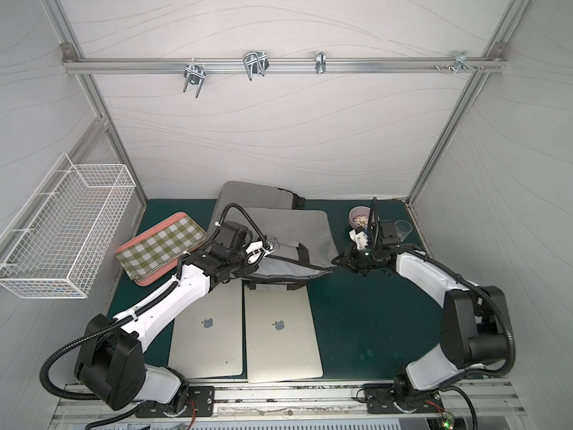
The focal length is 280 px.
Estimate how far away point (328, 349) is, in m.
0.840
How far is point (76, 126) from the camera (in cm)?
83.2
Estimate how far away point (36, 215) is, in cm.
64.9
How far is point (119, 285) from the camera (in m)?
0.996
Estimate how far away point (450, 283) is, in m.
0.519
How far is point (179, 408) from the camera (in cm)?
68.0
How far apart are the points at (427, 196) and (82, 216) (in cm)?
125.8
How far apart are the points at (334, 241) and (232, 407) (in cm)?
59.0
